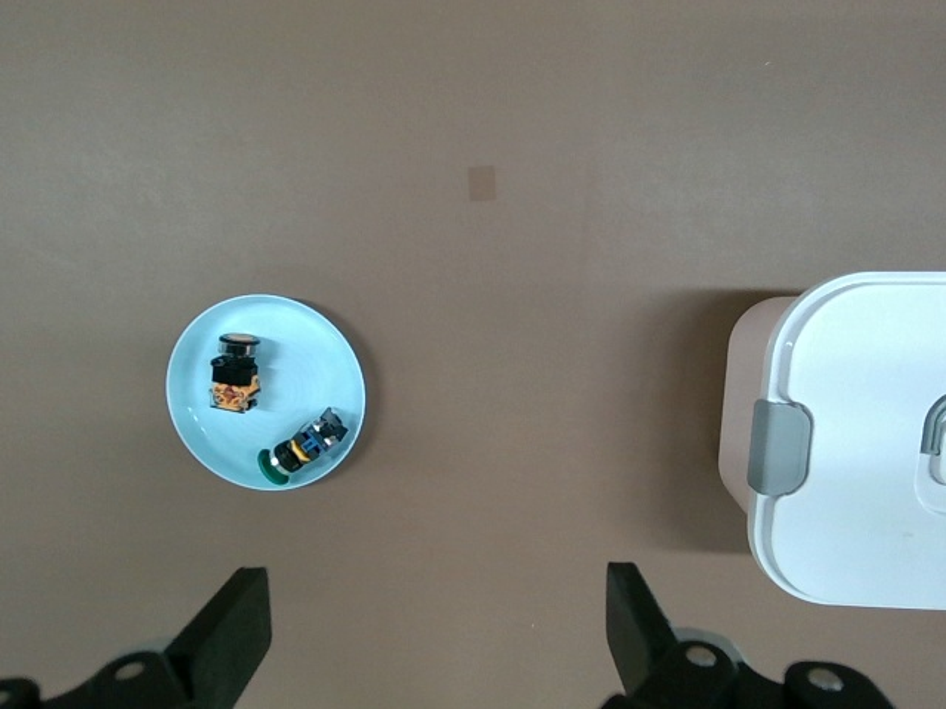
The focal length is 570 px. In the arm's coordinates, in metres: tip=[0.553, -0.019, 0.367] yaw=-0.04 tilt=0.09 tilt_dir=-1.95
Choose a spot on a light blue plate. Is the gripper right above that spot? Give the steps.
Light blue plate: pixel (311, 370)
Where the gripper would land: (478, 358)
Offset right in the picture ≈ -0.157 m
Offset up in the picture ≈ -0.007 m
Picture right, in the arm's axes = (cos(yaw), sin(yaw)) = (cos(-0.04), sin(-0.04)) = (0.999, -0.040)
Picture up, in the arm's axes = (-sin(yaw), cos(yaw)) = (0.040, 0.999)
Move = offset right × picture right + offset up × picture up = -0.157 × (0.999, -0.040) + (-0.007) × (0.040, 0.999) = (-0.157, -0.001) m
New position = tip + move = (0.553, -0.019) + (-0.157, -0.001) = (0.396, -0.020) m
Length of the move = √((-0.157)² + (-0.001)²) = 0.157 m
Lined up (within 0.02 m)? 0.157 ≥ 0.02, so no
